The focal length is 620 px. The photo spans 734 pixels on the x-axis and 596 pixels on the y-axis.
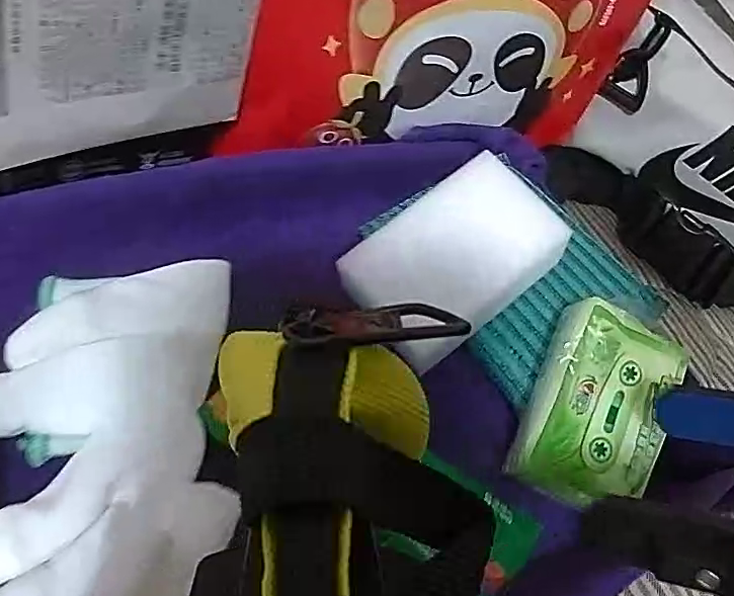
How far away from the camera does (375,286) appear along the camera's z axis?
0.755ft

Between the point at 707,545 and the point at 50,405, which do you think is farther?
the point at 50,405

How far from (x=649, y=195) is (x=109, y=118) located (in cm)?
31.1

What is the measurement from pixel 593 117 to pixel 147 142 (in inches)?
10.70

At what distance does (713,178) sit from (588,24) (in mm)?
136

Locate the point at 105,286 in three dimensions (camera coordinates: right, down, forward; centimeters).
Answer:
(-8.3, -0.4, 18.6)

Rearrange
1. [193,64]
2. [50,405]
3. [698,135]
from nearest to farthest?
1. [50,405]
2. [193,64]
3. [698,135]

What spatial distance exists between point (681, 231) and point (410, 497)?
12.79 inches

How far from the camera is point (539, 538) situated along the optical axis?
21.6 cm

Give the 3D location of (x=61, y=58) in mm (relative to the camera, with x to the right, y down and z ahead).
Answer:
(-100, -83, 180)

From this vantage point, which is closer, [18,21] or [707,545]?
[707,545]

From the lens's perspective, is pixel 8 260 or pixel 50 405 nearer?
pixel 50 405

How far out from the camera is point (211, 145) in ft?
0.83

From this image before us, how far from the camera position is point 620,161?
0.37m

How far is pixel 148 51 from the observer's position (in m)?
0.20

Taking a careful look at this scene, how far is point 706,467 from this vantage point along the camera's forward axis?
0.763 ft

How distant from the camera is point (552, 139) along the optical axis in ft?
1.22

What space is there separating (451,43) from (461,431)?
16.9cm

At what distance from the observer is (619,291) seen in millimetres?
264

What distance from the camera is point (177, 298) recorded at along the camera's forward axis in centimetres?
18.8

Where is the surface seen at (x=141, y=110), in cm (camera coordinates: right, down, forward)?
(-8.3, -7.1, 21.5)

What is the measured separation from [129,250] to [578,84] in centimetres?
27.0

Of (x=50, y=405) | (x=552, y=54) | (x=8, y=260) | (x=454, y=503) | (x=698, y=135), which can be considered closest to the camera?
(x=454, y=503)
